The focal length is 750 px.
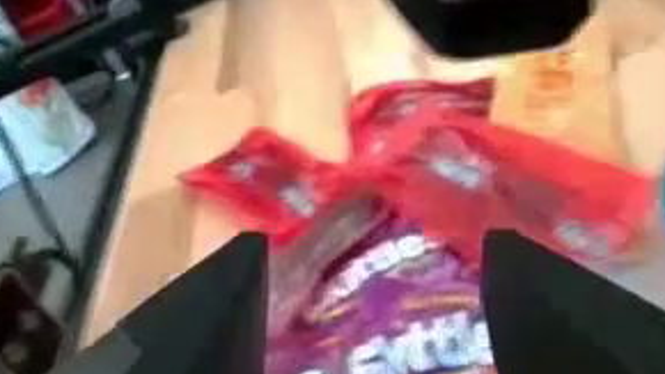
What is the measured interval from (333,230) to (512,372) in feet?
0.627

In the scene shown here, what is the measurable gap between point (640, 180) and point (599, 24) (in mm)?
132

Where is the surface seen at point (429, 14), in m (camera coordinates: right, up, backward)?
(0.022, 0.039, -0.166)

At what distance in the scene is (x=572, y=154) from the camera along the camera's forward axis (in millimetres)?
253

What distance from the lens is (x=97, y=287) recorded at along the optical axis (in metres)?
0.348

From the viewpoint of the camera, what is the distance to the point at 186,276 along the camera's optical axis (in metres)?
0.088

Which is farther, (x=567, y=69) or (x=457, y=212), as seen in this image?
(x=567, y=69)

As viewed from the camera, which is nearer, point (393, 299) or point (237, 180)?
point (393, 299)

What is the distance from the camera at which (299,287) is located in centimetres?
26.6

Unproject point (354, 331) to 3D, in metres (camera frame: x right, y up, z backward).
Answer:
(0.006, -0.043, -0.226)

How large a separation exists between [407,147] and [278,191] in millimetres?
67

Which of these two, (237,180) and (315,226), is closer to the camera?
(315,226)

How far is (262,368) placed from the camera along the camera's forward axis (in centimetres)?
9.8

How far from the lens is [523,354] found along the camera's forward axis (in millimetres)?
92

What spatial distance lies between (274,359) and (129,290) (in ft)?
0.381

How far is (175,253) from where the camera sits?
344 millimetres

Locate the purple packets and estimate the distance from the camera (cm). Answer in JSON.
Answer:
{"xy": [388, 354], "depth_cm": 20.9}

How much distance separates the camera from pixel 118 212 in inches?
15.83
